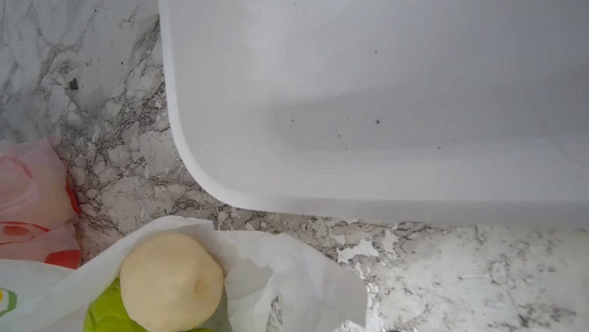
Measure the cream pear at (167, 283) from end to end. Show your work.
True size: about 6.7 cm
Edges: (136, 247), (202, 323)
Size in pixels = sqrt((202 - 136)^2 + (323 - 247)^2) = 101 px
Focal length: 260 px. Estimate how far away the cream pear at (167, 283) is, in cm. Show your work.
Depth = focal length * true size / size in pixels = 260 * 6.7 / 101 = 17.2 cm
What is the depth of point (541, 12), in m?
0.119
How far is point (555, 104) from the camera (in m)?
0.120
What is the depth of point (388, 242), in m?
0.161
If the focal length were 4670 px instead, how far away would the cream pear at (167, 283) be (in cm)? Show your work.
Depth = focal length * true size / size in pixels = 4670 * 6.7 / 101 = 309.8 cm
